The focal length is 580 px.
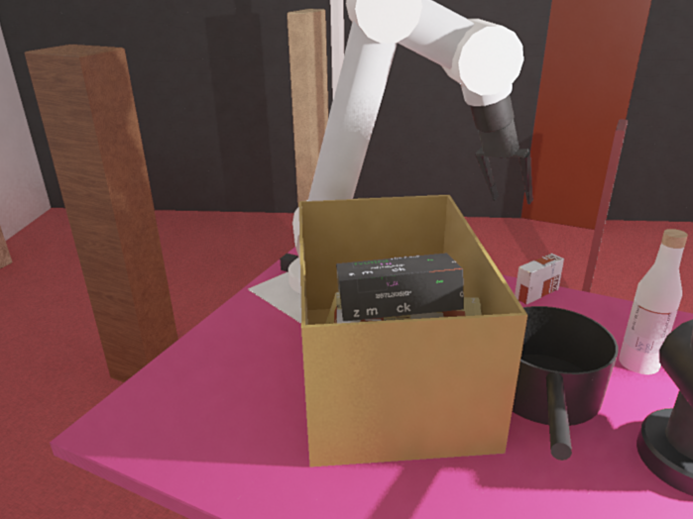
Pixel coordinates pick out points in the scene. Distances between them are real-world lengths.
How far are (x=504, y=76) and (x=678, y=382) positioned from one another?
1.723ft

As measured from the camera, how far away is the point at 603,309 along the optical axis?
1.080 meters

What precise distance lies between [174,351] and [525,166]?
0.706 meters

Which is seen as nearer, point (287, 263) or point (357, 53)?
point (357, 53)

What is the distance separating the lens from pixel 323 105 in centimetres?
264.6

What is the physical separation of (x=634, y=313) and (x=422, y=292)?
368 millimetres

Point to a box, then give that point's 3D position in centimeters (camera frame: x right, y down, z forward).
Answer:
(538, 278), at (36.1, 3.6, 108.8)

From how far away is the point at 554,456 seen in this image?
0.626m

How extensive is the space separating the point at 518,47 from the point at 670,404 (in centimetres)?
59.0

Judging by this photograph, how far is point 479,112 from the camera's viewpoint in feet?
3.316

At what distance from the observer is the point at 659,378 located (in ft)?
2.962

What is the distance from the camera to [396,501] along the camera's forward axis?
2.311ft

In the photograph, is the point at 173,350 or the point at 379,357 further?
the point at 173,350

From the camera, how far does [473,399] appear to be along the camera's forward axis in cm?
72.1

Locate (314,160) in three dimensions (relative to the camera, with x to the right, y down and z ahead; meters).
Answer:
(-0.146, -0.453, 2.671)

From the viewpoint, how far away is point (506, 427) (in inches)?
29.44

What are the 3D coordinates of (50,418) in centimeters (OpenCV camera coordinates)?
(-109.2, 58.6, 211.9)

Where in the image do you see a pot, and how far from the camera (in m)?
[562,353], 0.937 m

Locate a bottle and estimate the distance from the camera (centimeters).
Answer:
[654,307], 86.0 centimeters

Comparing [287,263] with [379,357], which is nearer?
[379,357]
